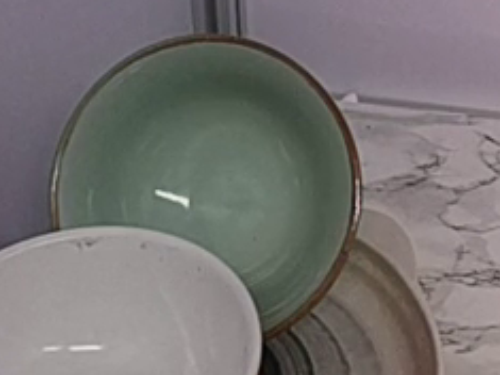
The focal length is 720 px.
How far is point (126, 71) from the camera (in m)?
0.268
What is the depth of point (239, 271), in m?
0.280
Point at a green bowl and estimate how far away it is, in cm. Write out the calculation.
Location: (211, 143)
Edge pixels: (85, 97), (352, 235)
Span in pixels = sqrt((352 - 85)**2 + (235 - 97)**2) = 301 px
Physical span ~ 11.6 cm
Distance = focal length * physical span / span in pixels = 720 * 11.6 / 301 = 27.7 cm
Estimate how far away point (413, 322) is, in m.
0.273
